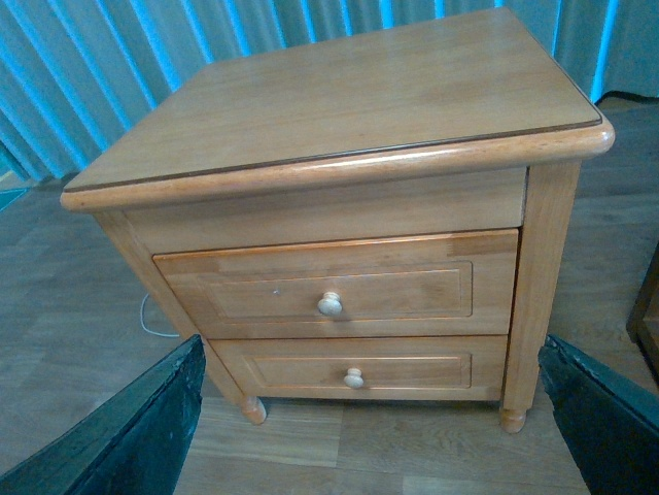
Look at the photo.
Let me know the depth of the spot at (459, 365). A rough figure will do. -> Maybe 503 millimetres.
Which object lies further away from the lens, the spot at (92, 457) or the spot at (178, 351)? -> The spot at (178, 351) lies farther out.
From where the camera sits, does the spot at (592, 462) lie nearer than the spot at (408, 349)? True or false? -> True
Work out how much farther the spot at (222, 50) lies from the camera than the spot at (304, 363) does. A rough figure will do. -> 760 millimetres farther.
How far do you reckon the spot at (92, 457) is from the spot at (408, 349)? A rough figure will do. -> My estimate is 459 millimetres.
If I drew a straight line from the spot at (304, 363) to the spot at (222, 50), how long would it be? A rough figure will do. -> My estimate is 1144 millimetres.
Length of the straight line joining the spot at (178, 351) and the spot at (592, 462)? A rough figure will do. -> 89 millimetres or so.
